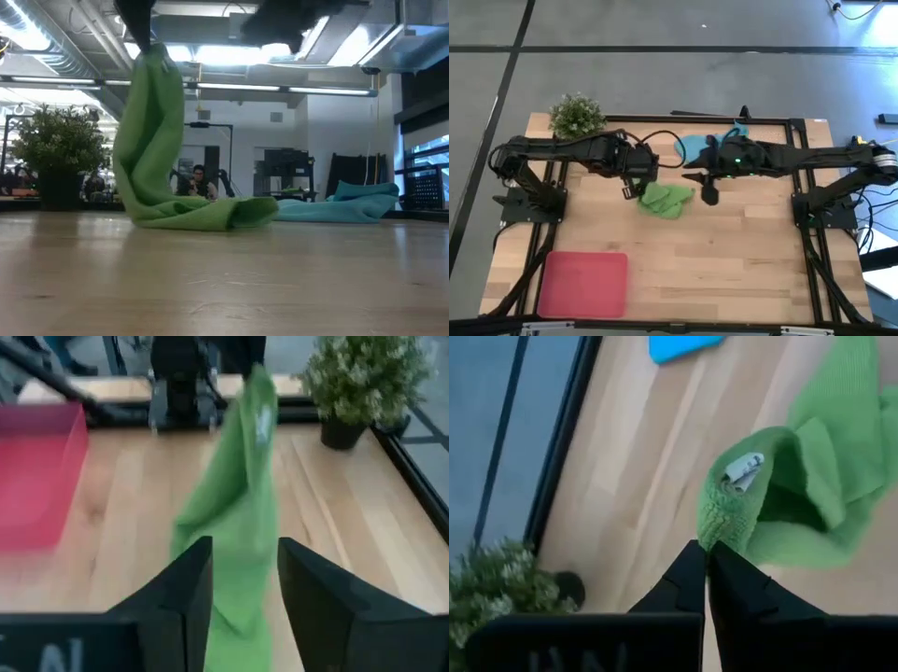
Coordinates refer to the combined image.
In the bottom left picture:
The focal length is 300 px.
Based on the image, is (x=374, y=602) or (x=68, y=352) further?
(x=68, y=352)

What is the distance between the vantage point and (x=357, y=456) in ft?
1.809

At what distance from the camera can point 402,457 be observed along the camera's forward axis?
0.526 metres

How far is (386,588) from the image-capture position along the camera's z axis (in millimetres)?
387

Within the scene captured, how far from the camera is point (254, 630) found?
33.6 centimetres

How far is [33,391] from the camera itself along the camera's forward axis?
607 mm

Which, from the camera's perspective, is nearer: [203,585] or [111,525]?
[203,585]

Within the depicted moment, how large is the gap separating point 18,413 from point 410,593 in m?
0.653

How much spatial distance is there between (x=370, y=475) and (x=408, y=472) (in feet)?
0.198

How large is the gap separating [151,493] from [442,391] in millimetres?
2850

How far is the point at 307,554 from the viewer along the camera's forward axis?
0.295 ft

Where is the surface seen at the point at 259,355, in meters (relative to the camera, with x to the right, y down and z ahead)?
(0.025, -0.108, 0.220)

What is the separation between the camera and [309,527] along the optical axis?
1.460 feet

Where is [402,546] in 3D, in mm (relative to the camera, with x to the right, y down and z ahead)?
(251, 60, 430)

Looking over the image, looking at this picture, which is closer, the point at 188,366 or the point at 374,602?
the point at 374,602

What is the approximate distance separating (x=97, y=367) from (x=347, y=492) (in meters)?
2.356

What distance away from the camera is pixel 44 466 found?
0.497 m
